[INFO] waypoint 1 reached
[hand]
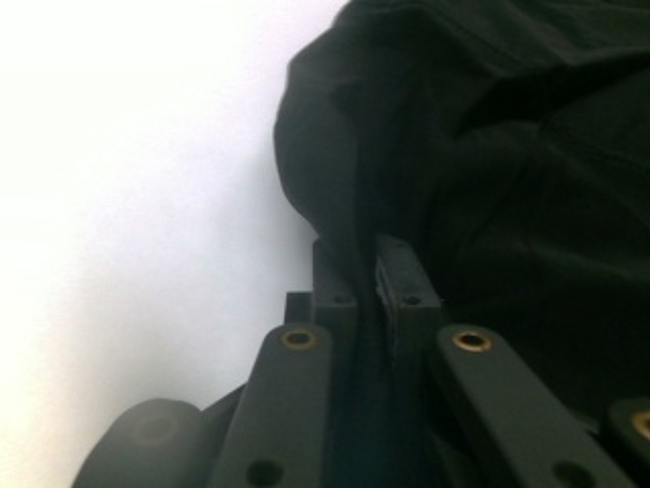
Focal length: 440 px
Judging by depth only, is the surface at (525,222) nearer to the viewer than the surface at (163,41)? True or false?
True
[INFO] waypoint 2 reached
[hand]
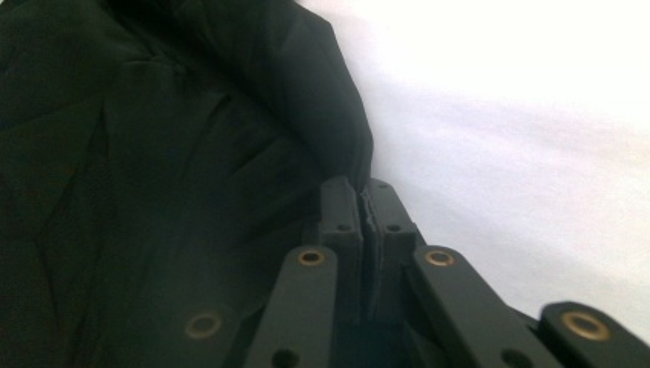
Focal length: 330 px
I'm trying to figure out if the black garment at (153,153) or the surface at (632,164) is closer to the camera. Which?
surface at (632,164)
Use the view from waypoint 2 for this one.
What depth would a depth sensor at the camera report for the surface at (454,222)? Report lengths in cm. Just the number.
12
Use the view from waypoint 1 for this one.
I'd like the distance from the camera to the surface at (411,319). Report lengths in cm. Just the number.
8
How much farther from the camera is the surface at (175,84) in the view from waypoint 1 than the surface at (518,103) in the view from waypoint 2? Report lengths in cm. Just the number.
3
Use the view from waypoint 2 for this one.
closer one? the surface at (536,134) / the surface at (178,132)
surface at (536,134)
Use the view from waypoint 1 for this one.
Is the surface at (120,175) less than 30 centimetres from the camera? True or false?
True
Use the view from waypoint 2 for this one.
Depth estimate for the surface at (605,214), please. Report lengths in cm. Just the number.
11
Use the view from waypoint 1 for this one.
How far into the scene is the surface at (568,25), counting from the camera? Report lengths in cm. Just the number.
19
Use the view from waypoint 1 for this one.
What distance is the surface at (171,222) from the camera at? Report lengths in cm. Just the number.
14
